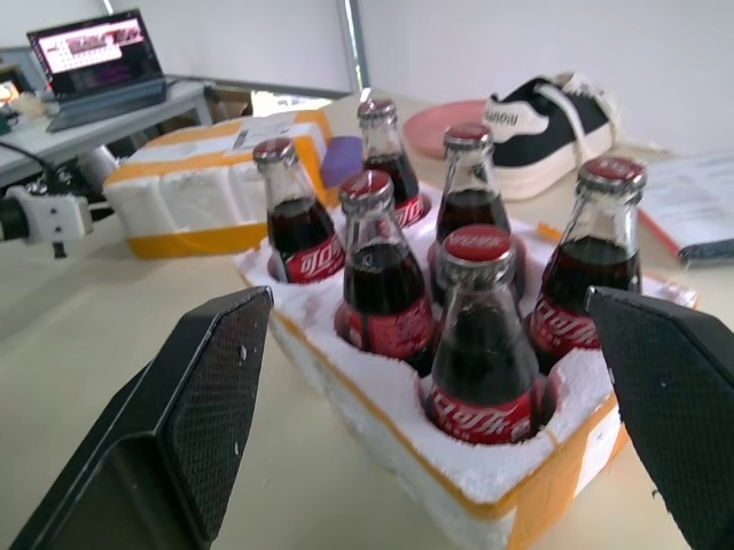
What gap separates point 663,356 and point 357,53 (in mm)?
1089

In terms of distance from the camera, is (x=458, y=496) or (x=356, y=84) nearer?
(x=458, y=496)

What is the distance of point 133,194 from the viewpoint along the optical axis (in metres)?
0.503

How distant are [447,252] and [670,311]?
0.099 metres

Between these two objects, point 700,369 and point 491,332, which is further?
point 491,332

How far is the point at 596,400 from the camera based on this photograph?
201mm

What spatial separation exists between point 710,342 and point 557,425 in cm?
13.8

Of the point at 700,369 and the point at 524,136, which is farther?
the point at 524,136

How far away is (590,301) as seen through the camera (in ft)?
0.330

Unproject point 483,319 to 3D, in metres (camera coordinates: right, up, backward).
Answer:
(0.049, -0.018, -0.182)

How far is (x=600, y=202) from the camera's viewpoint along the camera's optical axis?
0.664 ft

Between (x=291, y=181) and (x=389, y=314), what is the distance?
11.1 cm

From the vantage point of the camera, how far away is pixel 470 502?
17.8 centimetres

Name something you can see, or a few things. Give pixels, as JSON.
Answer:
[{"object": "laptop", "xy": [96, 57]}]

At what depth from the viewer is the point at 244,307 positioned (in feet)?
0.275

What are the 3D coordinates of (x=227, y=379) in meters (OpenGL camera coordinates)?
(-0.023, -0.018, -0.076)

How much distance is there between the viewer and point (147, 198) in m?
0.505

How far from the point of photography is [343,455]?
11.98 inches
